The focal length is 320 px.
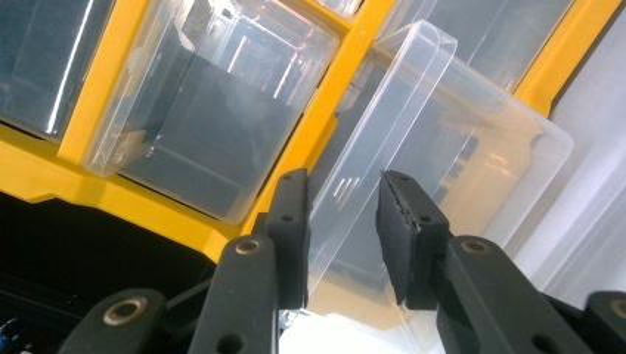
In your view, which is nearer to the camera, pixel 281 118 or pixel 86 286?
pixel 281 118

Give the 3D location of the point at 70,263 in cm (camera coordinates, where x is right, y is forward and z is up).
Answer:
(-75.0, 97.9, -26.6)

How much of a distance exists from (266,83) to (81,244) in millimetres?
1025

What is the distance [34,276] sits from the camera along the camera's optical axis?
1045 millimetres

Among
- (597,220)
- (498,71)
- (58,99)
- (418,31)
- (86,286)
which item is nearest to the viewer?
(418,31)

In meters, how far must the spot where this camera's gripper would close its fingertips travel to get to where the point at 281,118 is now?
0.070

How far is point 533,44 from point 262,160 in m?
0.158

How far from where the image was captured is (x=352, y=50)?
0.500 feet

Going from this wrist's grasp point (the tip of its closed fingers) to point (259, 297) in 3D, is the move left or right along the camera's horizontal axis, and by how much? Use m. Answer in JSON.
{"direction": "left", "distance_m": 0.019}

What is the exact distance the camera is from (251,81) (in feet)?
0.529

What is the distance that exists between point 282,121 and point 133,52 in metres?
0.074

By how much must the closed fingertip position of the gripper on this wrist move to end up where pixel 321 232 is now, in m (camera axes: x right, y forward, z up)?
(-0.007, -0.016, -0.009)

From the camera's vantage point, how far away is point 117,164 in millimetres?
157

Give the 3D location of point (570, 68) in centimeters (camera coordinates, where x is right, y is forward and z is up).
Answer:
(13.3, 16.4, 5.6)

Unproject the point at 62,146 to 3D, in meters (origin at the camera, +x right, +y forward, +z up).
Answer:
(-0.118, 0.149, 0.014)

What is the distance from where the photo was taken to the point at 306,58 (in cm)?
16.0

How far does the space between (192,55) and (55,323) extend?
1.340 meters

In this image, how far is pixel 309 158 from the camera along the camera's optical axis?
0.167 metres

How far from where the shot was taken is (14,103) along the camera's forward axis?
152mm

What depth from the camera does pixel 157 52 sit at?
0.144 meters

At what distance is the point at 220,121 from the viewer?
166 mm

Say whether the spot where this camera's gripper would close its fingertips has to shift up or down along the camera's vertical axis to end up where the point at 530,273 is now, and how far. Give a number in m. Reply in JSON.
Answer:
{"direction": "down", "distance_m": 0.037}

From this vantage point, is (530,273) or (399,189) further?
(530,273)

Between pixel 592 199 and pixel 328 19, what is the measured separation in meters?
0.142

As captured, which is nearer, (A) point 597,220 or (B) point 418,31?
(B) point 418,31

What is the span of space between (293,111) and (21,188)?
131mm

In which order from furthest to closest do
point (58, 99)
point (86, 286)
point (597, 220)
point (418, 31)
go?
point (86, 286) > point (58, 99) > point (597, 220) > point (418, 31)
